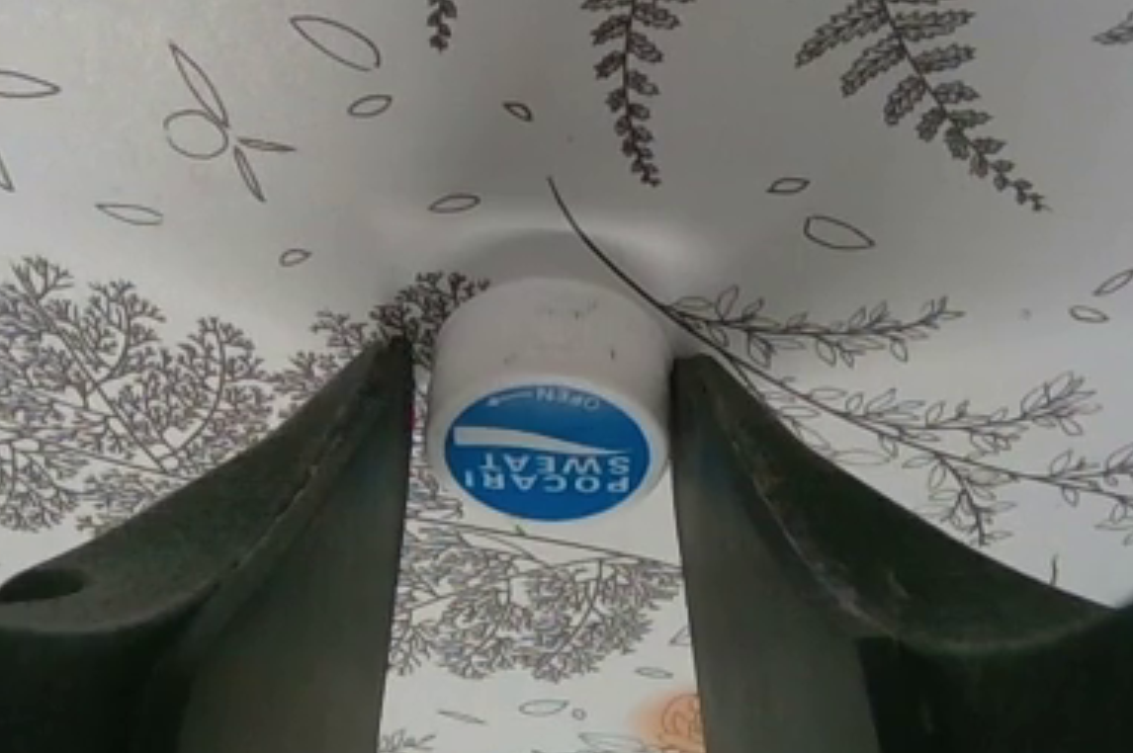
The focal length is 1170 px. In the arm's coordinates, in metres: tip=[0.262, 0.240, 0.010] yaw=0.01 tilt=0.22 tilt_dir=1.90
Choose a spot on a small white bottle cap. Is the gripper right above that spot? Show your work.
Small white bottle cap: pixel (550, 398)
Spot straight below the gripper: (537, 373)
Gap right in the image: about 0.002 m
Gap up in the image: about 0.007 m (as if seen from straight overhead; perspective puts the point's pixel below the landing spot)
Image right, in the arm's axes = (cos(yaw), sin(yaw)) = (cos(0.01), sin(0.01)) = (1.000, 0.010)
Image up, in the arm's axes = (-sin(yaw), cos(yaw)) = (-0.010, 1.000)
Move = gap right * image right + gap up * image up = 0.002 * (1.000, 0.010) + 0.007 * (-0.010, 1.000) = (0.002, 0.007) m
New position = tip + move = (0.262, 0.240) + (0.002, 0.007) = (0.264, 0.247) m
Length of the move = sqrt(0.002^2 + 0.007^2) = 0.007 m
Lined up (within 0.02 m)? 0.007 < 0.02, so yes
